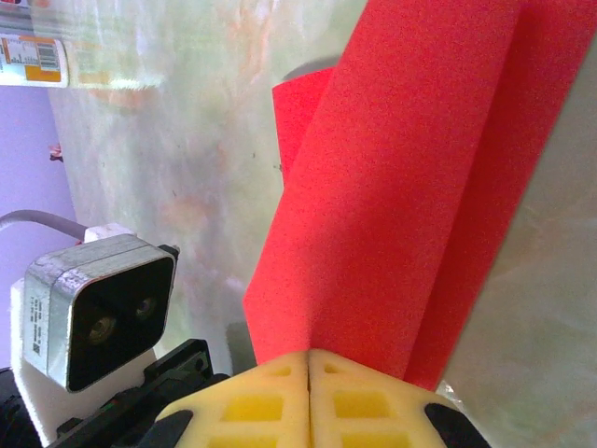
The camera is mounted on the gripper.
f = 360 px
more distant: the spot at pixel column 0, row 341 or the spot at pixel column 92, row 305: spot at pixel column 0, row 341
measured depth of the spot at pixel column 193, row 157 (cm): 17.9
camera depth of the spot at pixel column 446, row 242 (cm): 7.6
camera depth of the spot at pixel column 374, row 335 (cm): 8.7
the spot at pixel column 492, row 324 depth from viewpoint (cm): 7.5
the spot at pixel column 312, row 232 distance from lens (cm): 9.1
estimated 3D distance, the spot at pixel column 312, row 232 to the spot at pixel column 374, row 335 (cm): 2.9
